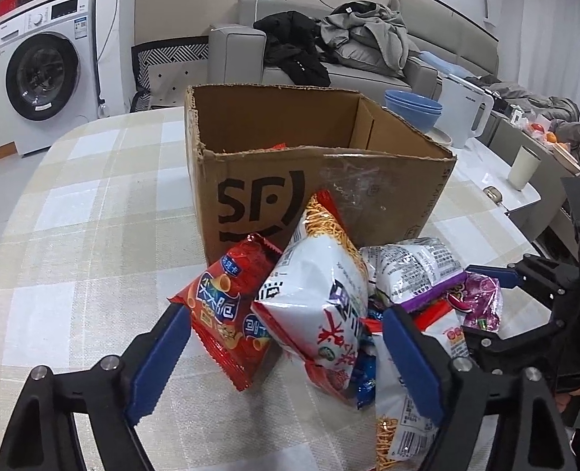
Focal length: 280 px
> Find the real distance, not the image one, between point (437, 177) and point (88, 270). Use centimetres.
31.4
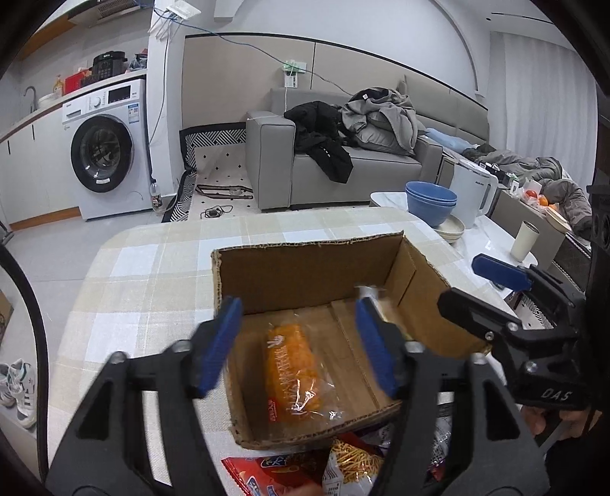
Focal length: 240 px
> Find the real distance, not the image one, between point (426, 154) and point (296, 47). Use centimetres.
147.0
